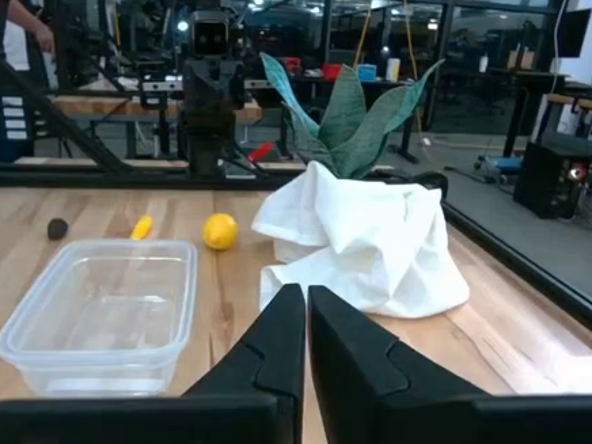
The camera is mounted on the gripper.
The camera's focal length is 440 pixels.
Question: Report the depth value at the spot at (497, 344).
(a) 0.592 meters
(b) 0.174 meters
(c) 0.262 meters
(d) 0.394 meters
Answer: (d)

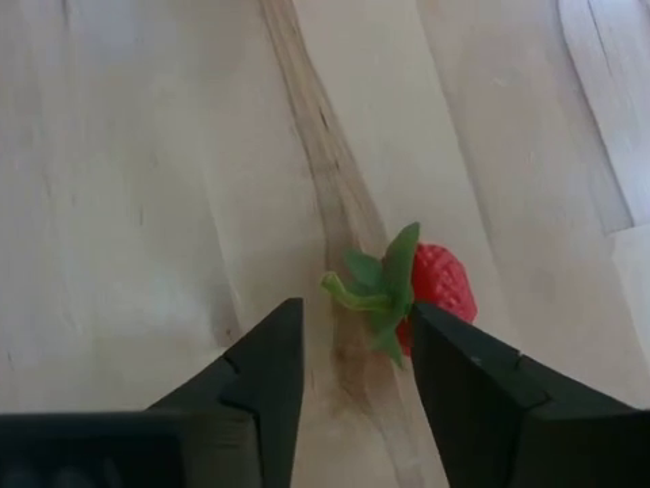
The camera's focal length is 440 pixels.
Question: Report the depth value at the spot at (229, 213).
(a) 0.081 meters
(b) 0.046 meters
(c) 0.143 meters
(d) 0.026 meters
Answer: (c)

